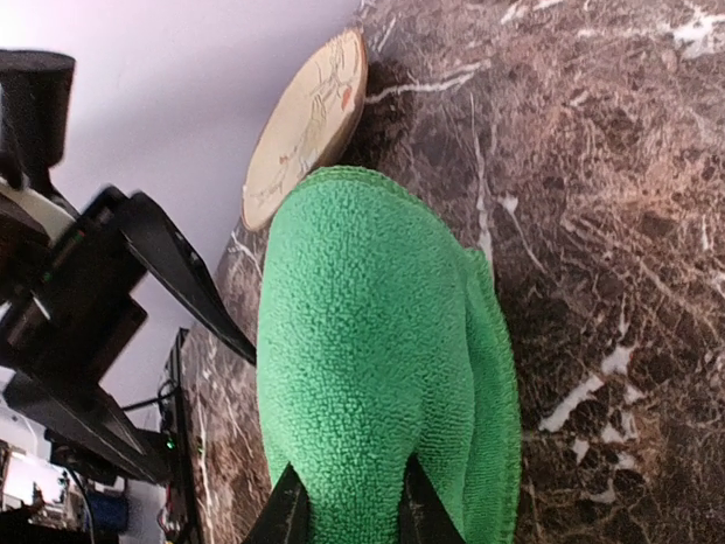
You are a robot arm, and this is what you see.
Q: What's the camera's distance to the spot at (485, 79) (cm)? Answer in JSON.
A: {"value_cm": 19.2}
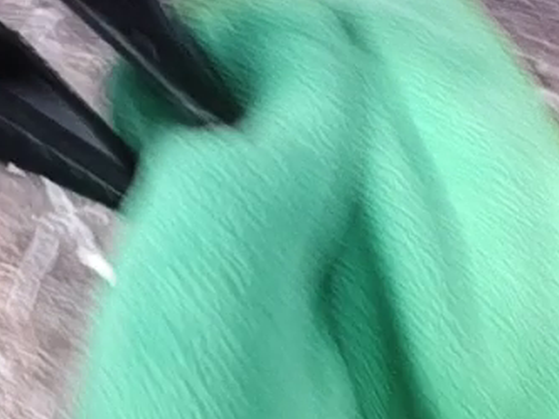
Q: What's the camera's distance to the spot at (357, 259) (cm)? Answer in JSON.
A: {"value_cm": 11.6}
